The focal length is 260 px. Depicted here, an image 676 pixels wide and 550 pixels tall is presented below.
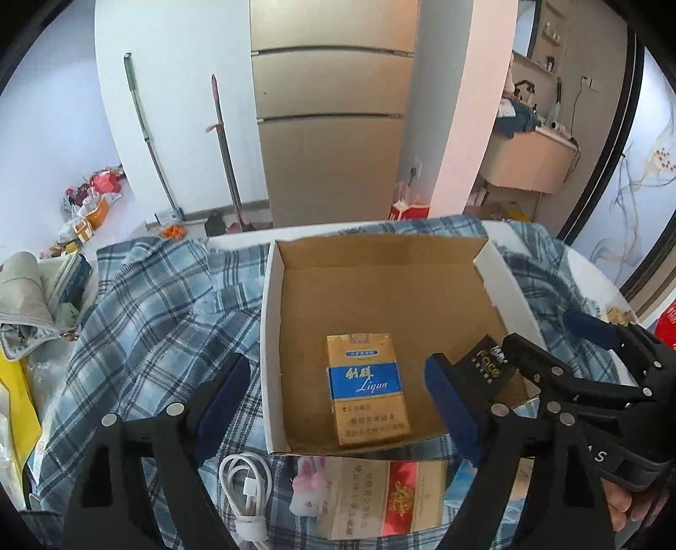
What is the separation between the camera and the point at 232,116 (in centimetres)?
103.9

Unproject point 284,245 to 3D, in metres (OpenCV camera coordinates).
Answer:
(-0.050, -0.038, 0.241)

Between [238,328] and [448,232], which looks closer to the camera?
[238,328]

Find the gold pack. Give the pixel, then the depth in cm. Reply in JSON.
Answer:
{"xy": [366, 391], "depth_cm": 17.6}

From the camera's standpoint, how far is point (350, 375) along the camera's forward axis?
7.22 inches

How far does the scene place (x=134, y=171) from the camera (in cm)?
108.1

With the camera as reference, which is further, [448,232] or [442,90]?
[442,90]

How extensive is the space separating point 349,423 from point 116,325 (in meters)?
0.24

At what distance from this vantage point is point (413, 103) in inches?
43.46

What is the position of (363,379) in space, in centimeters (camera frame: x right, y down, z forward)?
(1.9, 6.9, 18.2)

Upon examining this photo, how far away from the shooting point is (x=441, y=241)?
26.3 centimetres

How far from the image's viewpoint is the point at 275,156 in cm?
82.4

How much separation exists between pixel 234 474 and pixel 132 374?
125 mm

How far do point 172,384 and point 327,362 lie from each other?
135mm

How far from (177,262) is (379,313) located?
23.4 centimetres

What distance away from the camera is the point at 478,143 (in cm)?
94.8

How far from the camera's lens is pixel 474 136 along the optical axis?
916 millimetres

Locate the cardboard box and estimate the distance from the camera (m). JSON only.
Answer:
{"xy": [380, 296], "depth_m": 0.254}

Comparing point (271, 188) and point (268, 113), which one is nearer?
point (268, 113)
